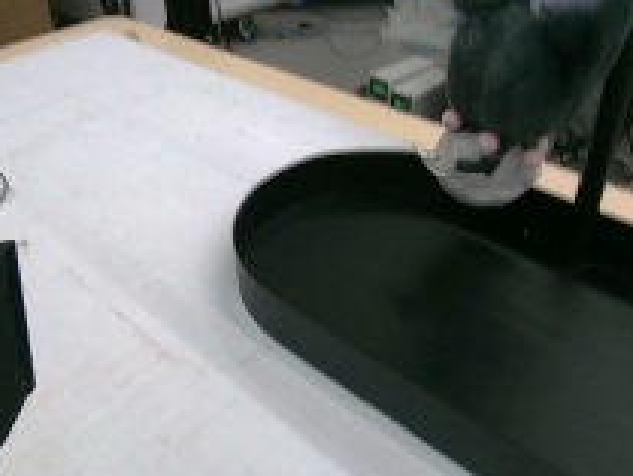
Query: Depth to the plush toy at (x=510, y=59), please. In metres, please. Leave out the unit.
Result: 0.269
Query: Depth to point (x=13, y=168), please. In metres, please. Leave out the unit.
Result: 0.445
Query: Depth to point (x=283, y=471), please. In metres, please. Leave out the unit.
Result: 0.251
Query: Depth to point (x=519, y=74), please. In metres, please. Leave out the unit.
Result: 0.268
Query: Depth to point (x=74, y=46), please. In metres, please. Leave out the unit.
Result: 0.643
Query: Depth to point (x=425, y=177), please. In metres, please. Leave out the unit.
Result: 0.389
